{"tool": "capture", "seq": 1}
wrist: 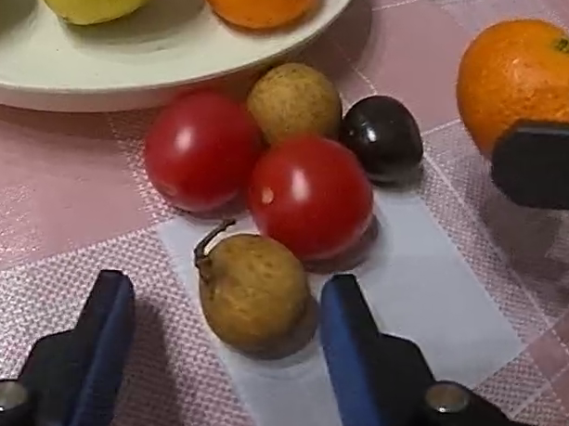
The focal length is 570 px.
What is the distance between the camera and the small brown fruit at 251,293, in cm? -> 11.5 cm.
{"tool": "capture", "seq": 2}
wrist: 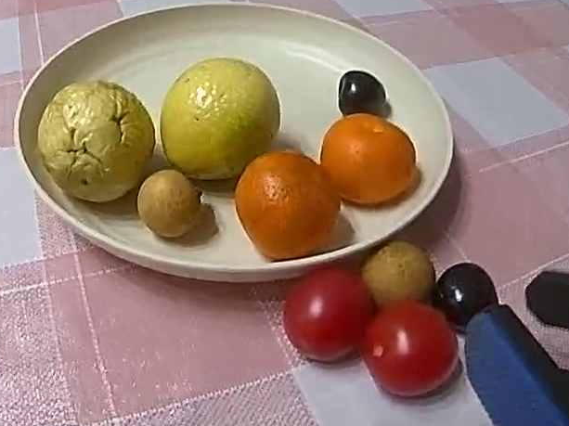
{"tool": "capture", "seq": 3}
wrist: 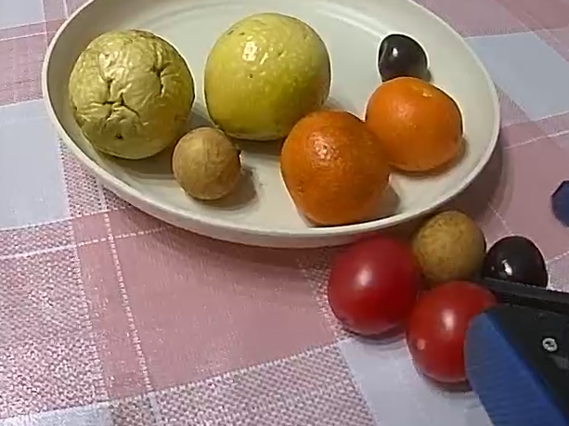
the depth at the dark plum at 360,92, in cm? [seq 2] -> 27.4 cm.
